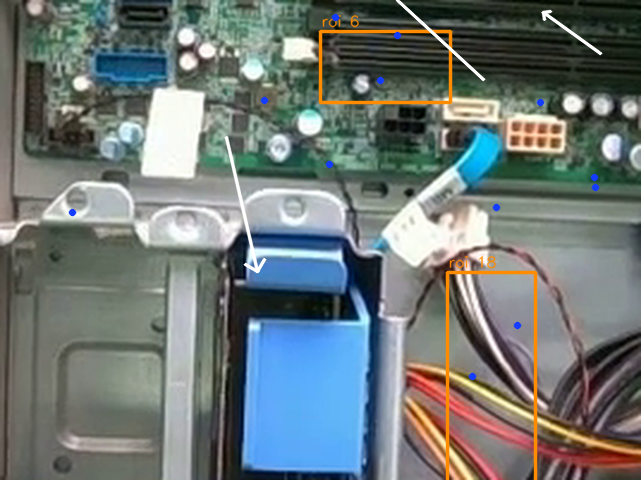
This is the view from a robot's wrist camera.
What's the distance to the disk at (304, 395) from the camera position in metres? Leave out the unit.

0.161

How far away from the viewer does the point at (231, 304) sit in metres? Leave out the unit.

0.162

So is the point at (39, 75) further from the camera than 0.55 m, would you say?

no

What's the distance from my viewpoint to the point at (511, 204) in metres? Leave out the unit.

0.319

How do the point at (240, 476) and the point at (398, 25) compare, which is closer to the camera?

point at (240, 476)

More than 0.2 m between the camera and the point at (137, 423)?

yes

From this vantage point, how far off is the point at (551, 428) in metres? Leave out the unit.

0.246

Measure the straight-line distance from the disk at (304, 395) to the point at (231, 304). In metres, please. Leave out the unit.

0.020

